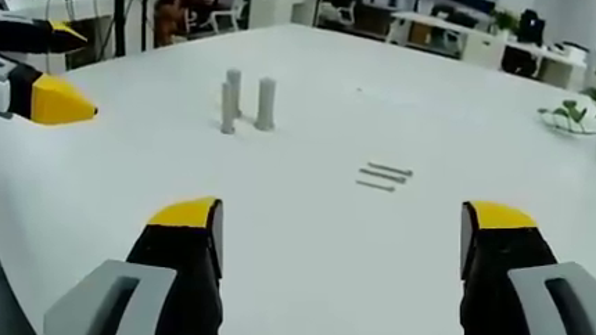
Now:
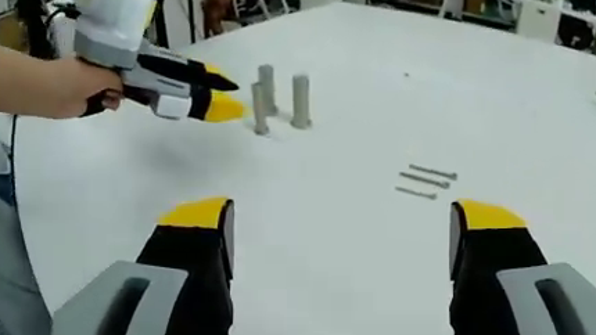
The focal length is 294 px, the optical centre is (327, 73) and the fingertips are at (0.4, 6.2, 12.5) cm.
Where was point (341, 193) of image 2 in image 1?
[308, 185]
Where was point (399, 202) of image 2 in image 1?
[362, 196]
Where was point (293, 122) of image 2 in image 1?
[256, 124]
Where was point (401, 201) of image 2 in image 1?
[363, 195]
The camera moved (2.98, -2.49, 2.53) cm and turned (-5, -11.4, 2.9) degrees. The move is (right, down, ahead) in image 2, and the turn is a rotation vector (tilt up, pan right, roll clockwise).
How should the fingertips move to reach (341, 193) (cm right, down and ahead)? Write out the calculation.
In image 1: (308, 185)
Lens distortion: small
Without the rotation = (308, 185) rotated by (5, 11.4, -2.9) degrees = (371, 157)
Parallax in y = 157 - 193 = -36 px
Pixels from centre = 157 - 73 = 84 px
Depth = (focal length * move down - pixels from centre * move ahead) / parallax = (294 * (-2.49) - 84 * 2.53) / (-36) = (-732.06 - 212.52) / (-36) = -944.58 / (-36) = 26.2 cm
Right of the camera ≈ 1.3 cm
Down from the camera ≈ 11.3 cm
Offset = (right, down, depth) - fingertips = (1.3, 11.3, 26.2) - (0.4, 6.2, 12.5) = (0.9, 5.1, 13.7) cm
Would the fingertips close on that exact spot? no
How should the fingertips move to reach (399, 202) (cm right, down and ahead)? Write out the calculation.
In image 1: (362, 196)
Lens distortion: too large to triangulate
Depth ≈ 24.4 cm
Right of the camera ≈ 6.6 cm
Down from the camera ≈ 11.8 cm
Offset = (right, down, depth) - fingertips = (6.6, 11.8, 24.4) - (0.4, 6.2, 12.5) = (6.2, 5.6, 11.9) cm
Would the fingertips close on that exact spot? no
